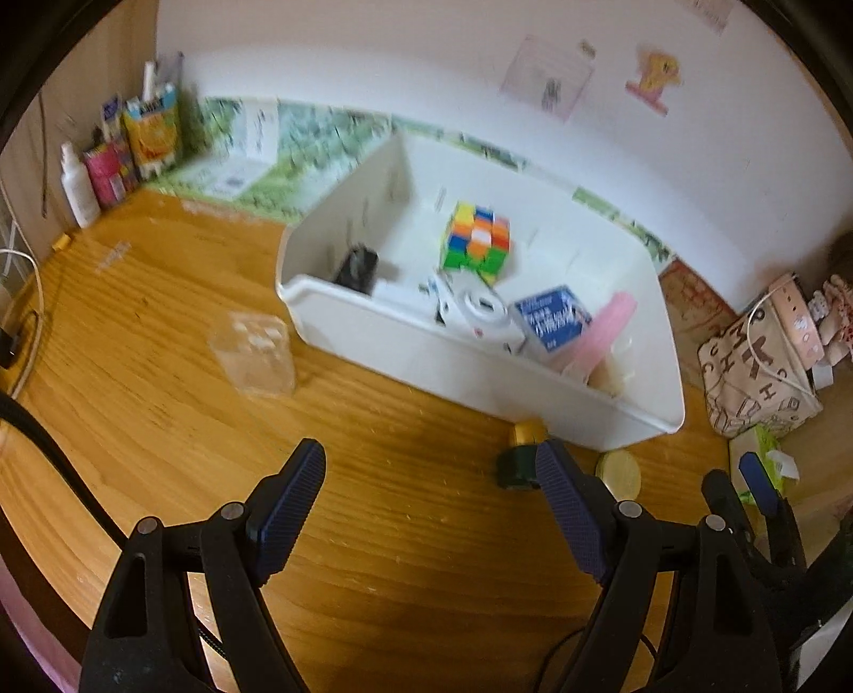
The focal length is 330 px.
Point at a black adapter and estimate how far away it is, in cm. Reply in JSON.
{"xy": [356, 268], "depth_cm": 24.4}
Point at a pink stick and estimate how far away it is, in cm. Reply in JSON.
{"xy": [608, 331], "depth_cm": 25.4}
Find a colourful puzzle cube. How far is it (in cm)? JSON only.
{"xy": [476, 241], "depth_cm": 26.9}
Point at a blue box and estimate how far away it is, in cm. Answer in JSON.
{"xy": [552, 319], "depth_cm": 27.4}
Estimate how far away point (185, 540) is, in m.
0.057
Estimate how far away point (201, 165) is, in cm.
32.7
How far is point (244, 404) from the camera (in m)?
0.205
